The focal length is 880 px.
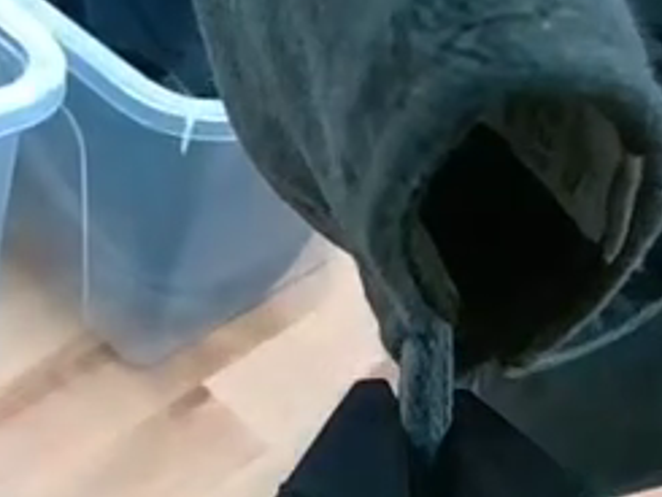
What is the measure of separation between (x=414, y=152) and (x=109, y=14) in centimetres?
36.4

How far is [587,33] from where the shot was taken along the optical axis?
0.260 feet

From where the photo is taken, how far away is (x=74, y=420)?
1.188 ft

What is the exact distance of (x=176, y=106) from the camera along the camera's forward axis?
28.8cm

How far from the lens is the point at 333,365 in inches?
16.84

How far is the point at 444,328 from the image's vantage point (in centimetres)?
9.0

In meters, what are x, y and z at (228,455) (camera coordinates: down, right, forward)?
(0.088, -0.043, 0.370)

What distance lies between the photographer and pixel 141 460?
14.08 inches

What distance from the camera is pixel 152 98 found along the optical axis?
0.288m

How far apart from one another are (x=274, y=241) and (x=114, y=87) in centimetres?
13.2

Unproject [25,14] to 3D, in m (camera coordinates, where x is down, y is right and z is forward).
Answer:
(-0.080, -0.104, 0.303)

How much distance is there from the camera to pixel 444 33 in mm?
80

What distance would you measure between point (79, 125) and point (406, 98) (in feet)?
0.865

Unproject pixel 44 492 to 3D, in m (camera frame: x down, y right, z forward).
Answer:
(0.094, -0.110, 0.334)

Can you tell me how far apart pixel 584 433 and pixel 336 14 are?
0.111 meters

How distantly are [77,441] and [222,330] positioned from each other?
95mm

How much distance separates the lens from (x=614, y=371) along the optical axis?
166 mm

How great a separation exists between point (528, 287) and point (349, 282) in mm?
376
